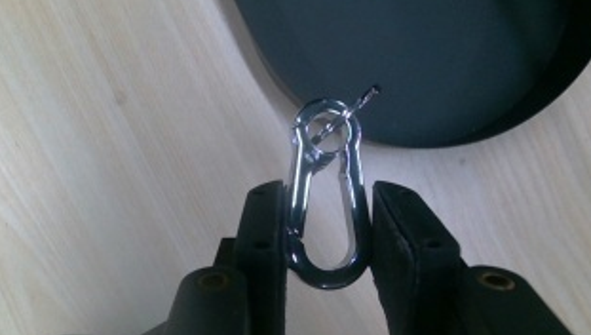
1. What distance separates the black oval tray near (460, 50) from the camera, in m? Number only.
0.194
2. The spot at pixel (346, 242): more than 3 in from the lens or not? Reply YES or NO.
YES
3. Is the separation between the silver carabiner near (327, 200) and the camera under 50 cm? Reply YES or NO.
YES
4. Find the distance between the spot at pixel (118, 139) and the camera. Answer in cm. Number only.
18.9
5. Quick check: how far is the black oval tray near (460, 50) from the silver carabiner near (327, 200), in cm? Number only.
9.2
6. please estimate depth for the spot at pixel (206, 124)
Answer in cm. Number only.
19.1
